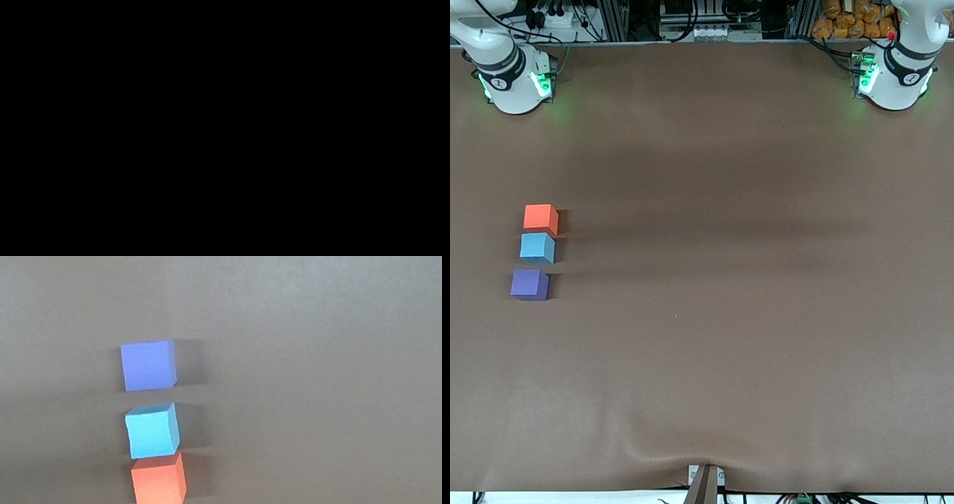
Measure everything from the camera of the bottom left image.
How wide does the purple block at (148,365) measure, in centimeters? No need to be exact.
About 7 centimeters.
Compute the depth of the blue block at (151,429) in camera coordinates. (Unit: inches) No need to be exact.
About 22 inches.
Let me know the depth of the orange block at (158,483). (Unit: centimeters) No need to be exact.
About 59 centimeters.
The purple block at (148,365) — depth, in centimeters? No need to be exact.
About 55 centimeters.
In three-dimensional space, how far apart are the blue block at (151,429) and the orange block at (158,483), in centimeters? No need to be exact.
About 8 centimeters.
